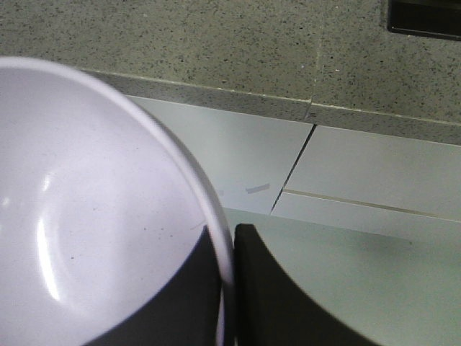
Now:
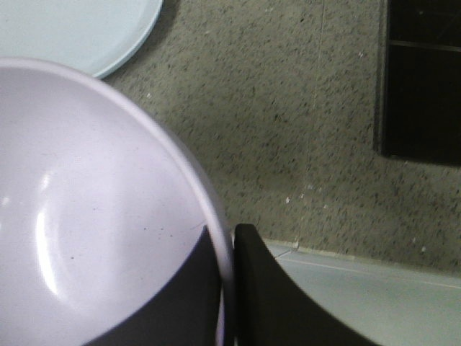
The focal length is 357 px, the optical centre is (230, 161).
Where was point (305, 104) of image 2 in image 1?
out of view
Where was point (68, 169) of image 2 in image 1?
moved
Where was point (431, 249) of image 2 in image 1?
[429, 102]
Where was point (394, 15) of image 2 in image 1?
out of view
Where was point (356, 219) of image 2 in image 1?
[365, 80]
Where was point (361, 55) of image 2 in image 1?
out of view
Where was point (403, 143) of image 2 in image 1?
[406, 19]
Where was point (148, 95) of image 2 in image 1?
out of view
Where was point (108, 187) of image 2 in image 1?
moved
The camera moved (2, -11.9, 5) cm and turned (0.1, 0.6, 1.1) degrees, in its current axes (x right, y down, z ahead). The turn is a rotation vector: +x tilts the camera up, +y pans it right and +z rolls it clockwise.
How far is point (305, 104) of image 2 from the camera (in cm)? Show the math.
Match in image 1: out of view, so can't triangulate
Depth by eye ~ 30.9 cm
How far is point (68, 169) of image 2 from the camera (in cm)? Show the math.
Match in image 1: it moved, so can't triangulate
Depth by eye ~ 15.3 cm
